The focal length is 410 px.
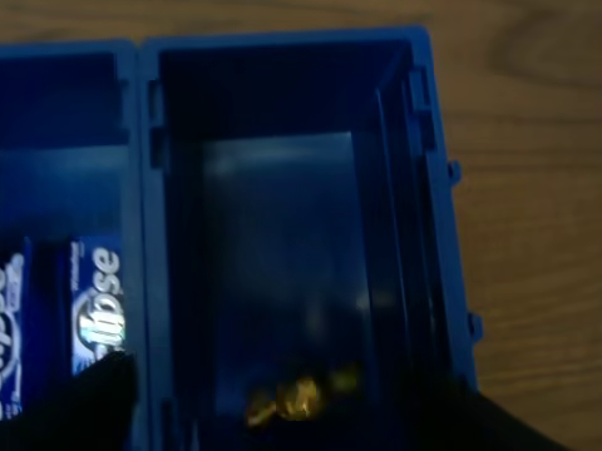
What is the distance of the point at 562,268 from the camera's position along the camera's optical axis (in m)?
0.23

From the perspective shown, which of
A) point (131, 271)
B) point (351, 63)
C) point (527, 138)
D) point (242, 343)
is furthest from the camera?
point (527, 138)

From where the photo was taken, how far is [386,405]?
0.19 m

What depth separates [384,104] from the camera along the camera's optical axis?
175 mm

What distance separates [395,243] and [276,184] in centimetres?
7.4

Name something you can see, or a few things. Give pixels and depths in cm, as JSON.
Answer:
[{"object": "gold candy", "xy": [301, 395], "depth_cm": 18.5}, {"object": "blue tray", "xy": [144, 188], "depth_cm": 12.7}]

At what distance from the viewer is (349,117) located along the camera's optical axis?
0.20 meters

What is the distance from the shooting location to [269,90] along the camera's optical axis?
0.17m

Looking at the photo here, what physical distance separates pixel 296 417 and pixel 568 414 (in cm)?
14.4

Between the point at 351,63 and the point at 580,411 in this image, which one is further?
the point at 580,411

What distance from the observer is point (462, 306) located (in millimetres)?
131

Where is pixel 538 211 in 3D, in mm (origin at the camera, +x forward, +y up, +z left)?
(233, 8, -130)

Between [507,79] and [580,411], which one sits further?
[507,79]

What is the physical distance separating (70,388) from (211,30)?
0.21 metres

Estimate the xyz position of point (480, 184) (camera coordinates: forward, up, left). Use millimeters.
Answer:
(232, 22, -98)

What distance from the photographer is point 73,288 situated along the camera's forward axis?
169 mm

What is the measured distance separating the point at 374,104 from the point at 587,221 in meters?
0.14

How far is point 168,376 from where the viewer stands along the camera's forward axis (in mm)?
118
